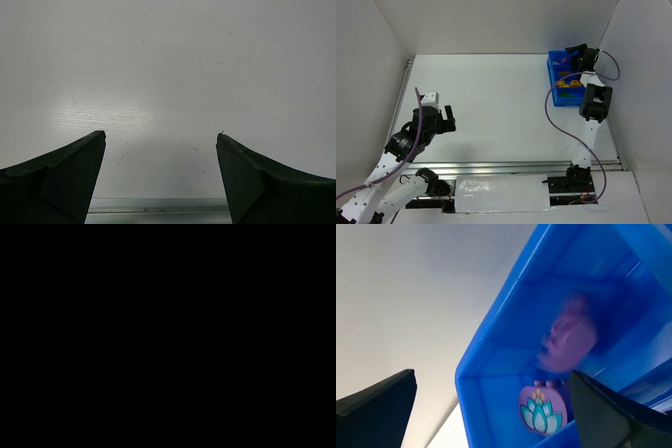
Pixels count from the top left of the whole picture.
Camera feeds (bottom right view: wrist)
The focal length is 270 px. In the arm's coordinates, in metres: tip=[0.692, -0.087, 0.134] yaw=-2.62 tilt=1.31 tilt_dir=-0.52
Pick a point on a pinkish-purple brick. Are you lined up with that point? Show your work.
Pinkish-purple brick: pixel (568, 337)
Where the gripper would land, going straight down: (615, 376)
Error right in the image ≈ -0.010 m
Error up in the image ≈ 0.028 m
Image right, in the arm's axes = (cos(yaw), sin(yaw)) = (cos(-2.62), sin(-2.62)) = (-0.867, -0.498)
Image up, in the arm's axes = (-sin(yaw), cos(yaw)) = (0.498, -0.867)
Move = error right · image right + error up · image up = -0.010 · (-0.867, -0.498) + 0.028 · (0.498, -0.867) = (0.023, -0.019) m
New position = tip + move = (0.692, -0.087) + (0.023, -0.019) = (0.715, -0.106) m
Distance to move = √(0.023² + (-0.019)²) = 0.030 m
Lined up (within 0.02 m)? 0.030 ≥ 0.02, so no
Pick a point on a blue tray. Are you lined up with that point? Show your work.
Blue tray: pixel (527, 288)
Where the gripper would land, going straight down: (615, 376)
Error right in the image ≈ -0.005 m
Error up in the image ≈ 0.056 m
Image right, in the arm's axes = (cos(yaw), sin(yaw)) = (cos(-2.62), sin(-2.62)) = (-0.867, -0.498)
Image up, in the arm's axes = (-sin(yaw), cos(yaw)) = (0.498, -0.867)
Move = error right · image right + error up · image up = -0.005 · (-0.867, -0.498) + 0.056 · (0.498, -0.867) = (0.032, -0.046) m
New position = tip + move = (0.692, -0.087) + (0.032, -0.046) = (0.724, -0.133) m
Distance to move = √(0.032² + (-0.046)²) = 0.056 m
Lined up (within 0.02 m)? 0.056 ≥ 0.02, so no
